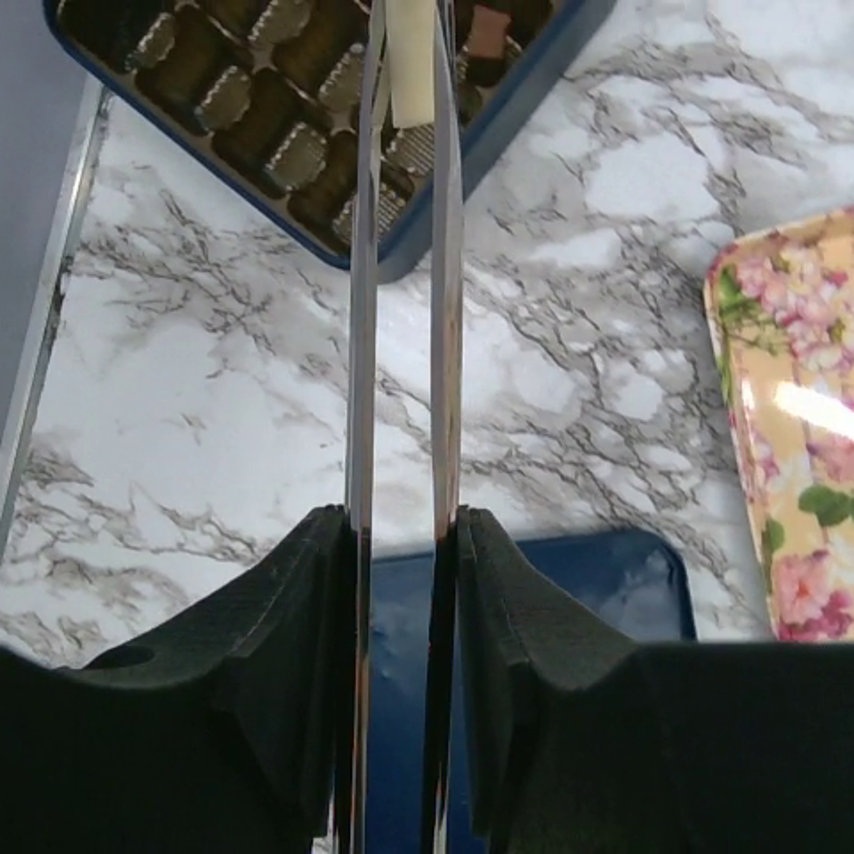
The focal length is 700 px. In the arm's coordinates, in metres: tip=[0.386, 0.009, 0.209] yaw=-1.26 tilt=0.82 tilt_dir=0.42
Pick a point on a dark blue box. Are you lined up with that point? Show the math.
Dark blue box: at (545, 80)
Where the gripper would land if lowered straight down: (469, 452)
Offset right in the image ≈ 0.035 m
Offset up in the image ≈ 0.161 m
Image right, in the arm's axes = (cos(yaw), sin(yaw)) = (cos(-1.26), sin(-1.26)) = (0.306, -0.952)
Image up, in the arm's axes = (-sin(yaw), cos(yaw)) = (0.952, 0.306)
Move = offset right · image right + offset up · image up = 0.035 · (0.306, -0.952) + 0.161 · (0.952, 0.306) = (0.164, 0.016) m
Goal = tip + move = (0.386, 0.009) + (0.164, 0.016) = (0.550, 0.025) m
Length of the move = √(0.164² + 0.016²) = 0.165 m
Lined up (within 0.02 m)? 0.165 ≥ 0.02, so no
